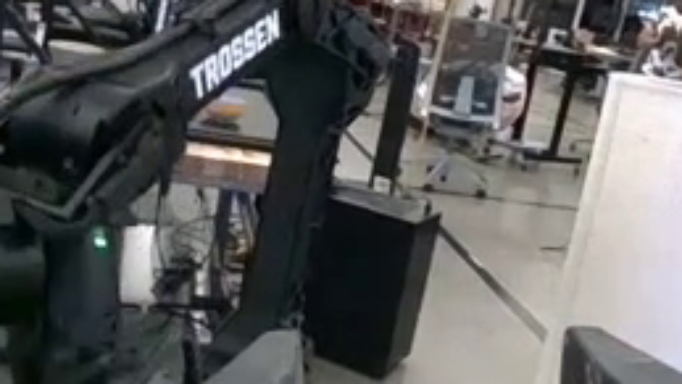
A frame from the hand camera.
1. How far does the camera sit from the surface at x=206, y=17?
around 51.1 cm
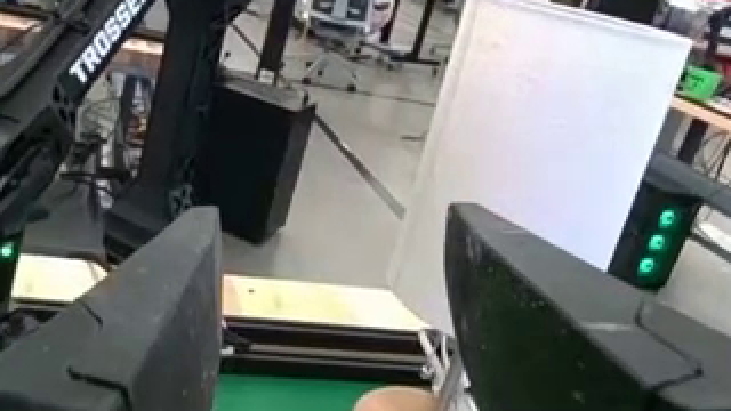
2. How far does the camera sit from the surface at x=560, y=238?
around 54.9 cm
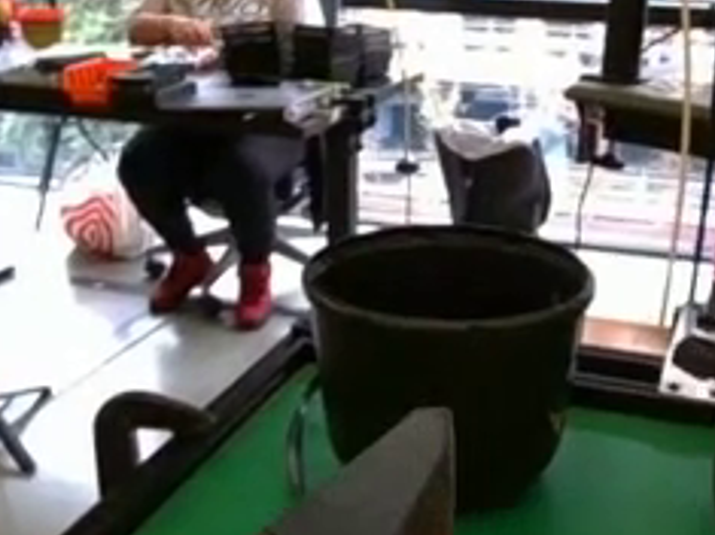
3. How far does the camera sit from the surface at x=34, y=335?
around 289.8 cm
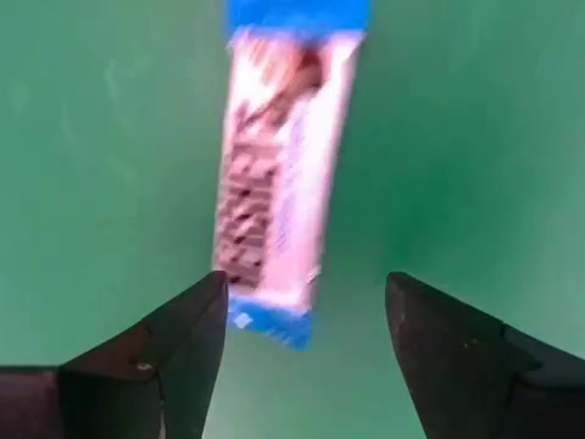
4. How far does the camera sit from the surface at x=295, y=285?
around 11.4 cm
